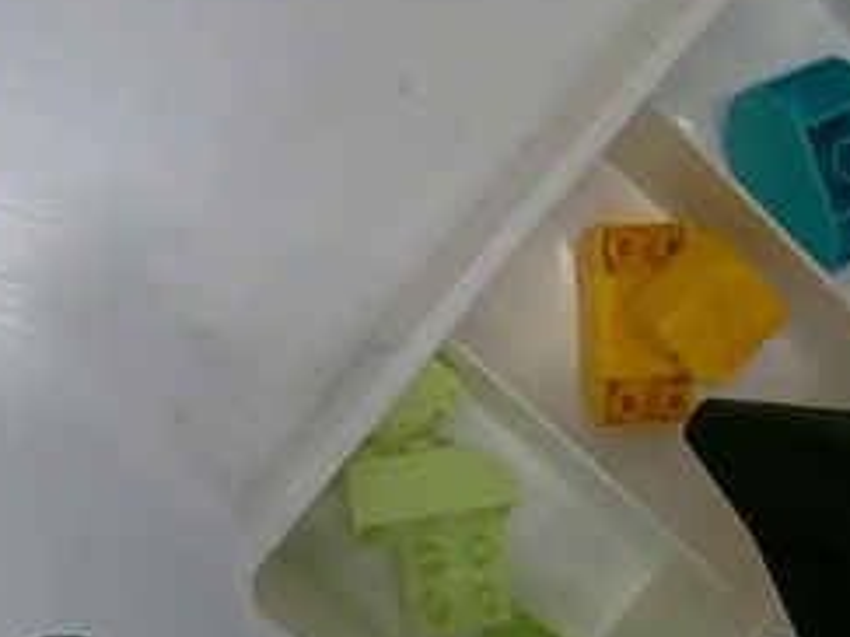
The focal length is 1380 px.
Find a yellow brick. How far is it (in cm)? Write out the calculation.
Position in the image: (708, 306)
Edge pixels: (666, 270), (753, 356)
Apparent span = √((753 - 666)² + (356 - 270)²) = 122 px
Real span ≈ 3.6 cm
Distance from the camera = focal length × real span / apparent span = 1380 × 3.6 / 122 = 40.7 cm
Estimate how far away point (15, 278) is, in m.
0.399
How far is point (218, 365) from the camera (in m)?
0.418
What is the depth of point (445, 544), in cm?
41.9
